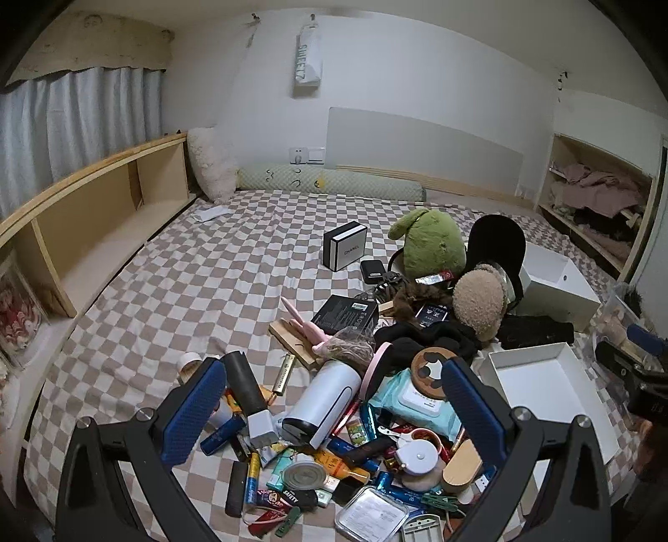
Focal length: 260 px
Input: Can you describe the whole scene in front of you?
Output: You are looking into a bedroom with white walls, a curtain on the left and a shelf of folded fabric on the right. A bed with a brown and white checkered sheet fills most of the view. Small items, boxes and soft toys are heaped on it near your gripper.
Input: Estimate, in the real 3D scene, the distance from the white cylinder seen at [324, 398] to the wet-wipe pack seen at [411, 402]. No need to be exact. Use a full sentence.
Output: The actual distance between the white cylinder seen at [324, 398] and the wet-wipe pack seen at [411, 402] is close to 134mm.
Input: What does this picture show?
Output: A bed with a checkered sheet is covered by a big pile of mixed household items, with your gripper's dark fingers reaching in from the lower edge.
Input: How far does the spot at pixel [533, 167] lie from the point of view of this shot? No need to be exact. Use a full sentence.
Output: The estimated depth of the spot at pixel [533, 167] from the camera is 1095mm.
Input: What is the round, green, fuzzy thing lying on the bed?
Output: A plush toy
